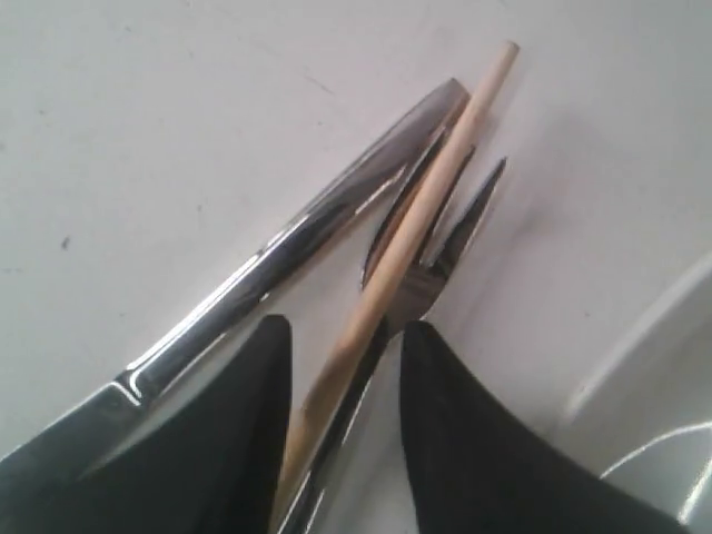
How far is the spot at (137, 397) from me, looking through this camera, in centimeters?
13.4
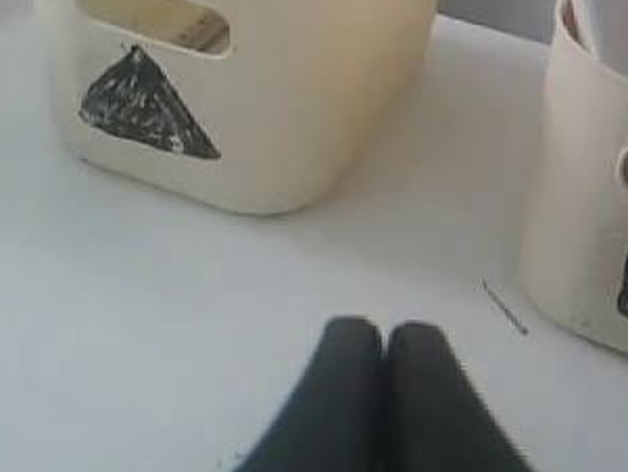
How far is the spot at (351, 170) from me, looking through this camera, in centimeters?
55.5
